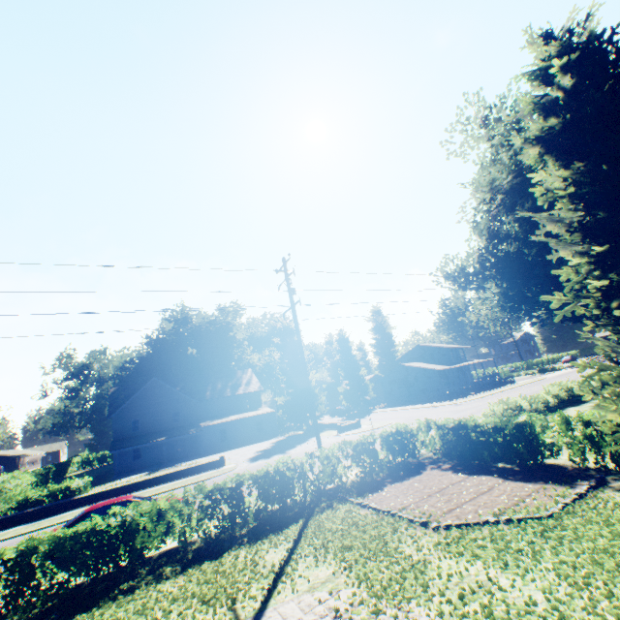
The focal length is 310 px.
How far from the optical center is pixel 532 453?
37.1 ft

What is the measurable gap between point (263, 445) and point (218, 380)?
1778 centimetres

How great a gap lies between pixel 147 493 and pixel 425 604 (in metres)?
21.6

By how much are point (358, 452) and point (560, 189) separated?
40.2ft

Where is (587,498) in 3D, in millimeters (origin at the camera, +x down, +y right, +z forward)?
(5057, 7449, 8320)

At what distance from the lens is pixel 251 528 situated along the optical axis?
11.3 m

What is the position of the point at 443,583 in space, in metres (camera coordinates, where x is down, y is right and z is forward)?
(5.48, 2.67, 6.20)

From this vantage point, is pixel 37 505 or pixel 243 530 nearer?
pixel 243 530

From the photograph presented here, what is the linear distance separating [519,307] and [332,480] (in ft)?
77.1

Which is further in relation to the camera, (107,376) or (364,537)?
(107,376)

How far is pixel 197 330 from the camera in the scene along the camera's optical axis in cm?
6188

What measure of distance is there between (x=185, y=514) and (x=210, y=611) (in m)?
4.22

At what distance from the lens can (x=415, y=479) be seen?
1299cm

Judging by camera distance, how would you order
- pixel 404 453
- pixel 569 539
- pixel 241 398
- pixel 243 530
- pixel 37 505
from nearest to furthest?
pixel 569 539, pixel 243 530, pixel 404 453, pixel 37 505, pixel 241 398

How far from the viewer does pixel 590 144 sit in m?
7.52

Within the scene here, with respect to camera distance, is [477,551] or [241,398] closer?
[477,551]

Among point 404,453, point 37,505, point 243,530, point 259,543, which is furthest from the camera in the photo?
point 37,505

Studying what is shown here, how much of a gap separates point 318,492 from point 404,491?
12.5 ft

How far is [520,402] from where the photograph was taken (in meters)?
20.0

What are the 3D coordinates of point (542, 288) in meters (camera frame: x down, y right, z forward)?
(-1.49, 15.90, 21.16)

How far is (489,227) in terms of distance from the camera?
2222 cm

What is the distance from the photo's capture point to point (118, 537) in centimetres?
966

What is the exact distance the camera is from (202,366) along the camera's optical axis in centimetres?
5600
